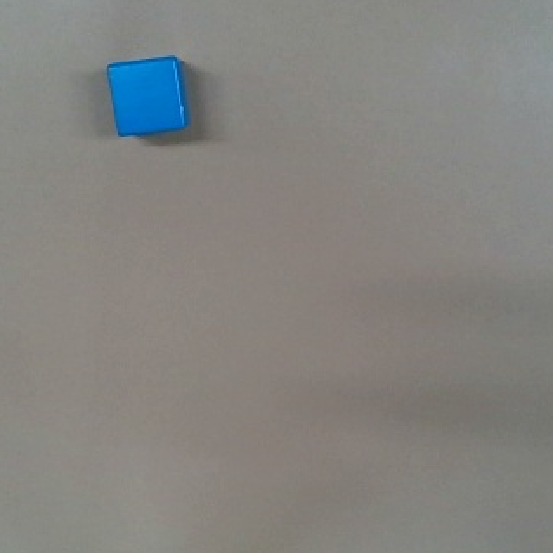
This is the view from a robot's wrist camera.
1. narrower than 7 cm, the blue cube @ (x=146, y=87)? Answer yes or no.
yes
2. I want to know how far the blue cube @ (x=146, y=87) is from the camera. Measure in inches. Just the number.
18.6
